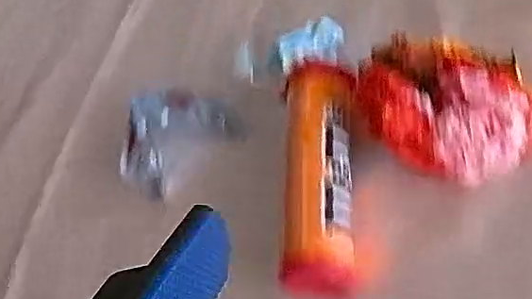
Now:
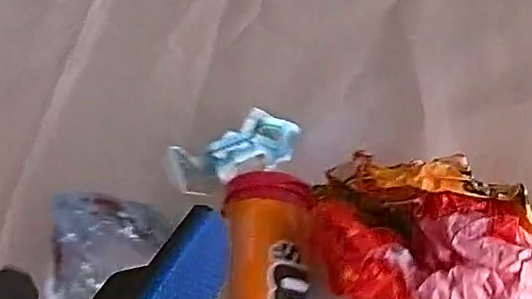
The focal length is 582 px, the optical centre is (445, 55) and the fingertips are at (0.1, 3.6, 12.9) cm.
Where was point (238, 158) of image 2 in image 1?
[299, 47]
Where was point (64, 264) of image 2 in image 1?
[136, 149]
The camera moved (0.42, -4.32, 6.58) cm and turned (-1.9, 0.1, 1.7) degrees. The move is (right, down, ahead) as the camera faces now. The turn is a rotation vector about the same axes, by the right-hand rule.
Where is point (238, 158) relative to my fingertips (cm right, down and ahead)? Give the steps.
Same point in image 1: (299, 47)
Lens distortion: large, but it mostly cancels out here
Without the rotation = (299, 47) rotated by (1.9, -0.1, -1.7) degrees = (297, 32)
Shift in y = 32 − 158 = -126 px
Pixels from centre = 32 − 55 = -23 px
Depth = (focal length × move down − pixels from centre × move ahead) ÷ shift = (582 × (-4.32) − (-23) × 6.58) ÷ (-126) = (-2514.24 − (-151.34)) ÷ (-126) = -2362.9 ÷ (-126) = 18.8 cm
Right of the camera ≈ -7.1 cm
Down from the camera ≈ 3.5 cm
Offset = (right, down, depth) − fingertips = (-7.1, 3.5, 18.8) − (0.1, 3.6, 12.9) = (-7.2, -0.1, 5.9) cm
Between the fingers? no
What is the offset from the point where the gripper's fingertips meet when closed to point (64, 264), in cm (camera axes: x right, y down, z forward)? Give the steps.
Same point in image 1: (136, 149)
Lens distortion: too large to triangulate
Depth by eye ≈ 18.4 cm
Right of the camera ≈ -15.2 cm
Down from the camera ≈ 8.3 cm
Offset = (right, down, depth) − fingertips = (-15.2, 8.3, 18.4) − (0.1, 3.6, 12.9) = (-15.3, 4.7, 5.5) cm
Between the fingers? no
